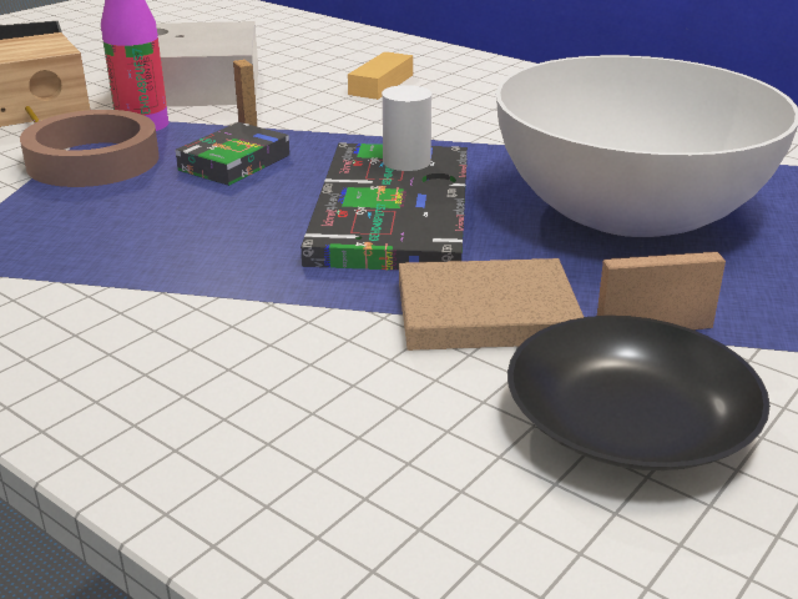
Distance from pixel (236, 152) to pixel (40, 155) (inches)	5.4in
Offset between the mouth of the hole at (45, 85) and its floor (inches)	0.4in
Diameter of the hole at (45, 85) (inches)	1.0in
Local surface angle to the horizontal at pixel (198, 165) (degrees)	90 degrees
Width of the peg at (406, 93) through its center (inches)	1.4in
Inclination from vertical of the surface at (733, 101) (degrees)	15 degrees
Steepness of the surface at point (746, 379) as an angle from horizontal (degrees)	50 degrees
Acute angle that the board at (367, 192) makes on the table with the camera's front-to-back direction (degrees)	5 degrees
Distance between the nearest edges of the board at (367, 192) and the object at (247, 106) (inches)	3.2in
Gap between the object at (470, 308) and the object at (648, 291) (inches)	0.4in
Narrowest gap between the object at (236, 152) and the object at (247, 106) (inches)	0.2in
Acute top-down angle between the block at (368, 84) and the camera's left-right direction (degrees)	66 degrees
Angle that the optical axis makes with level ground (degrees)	31 degrees
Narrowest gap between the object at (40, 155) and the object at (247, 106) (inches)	2.7in
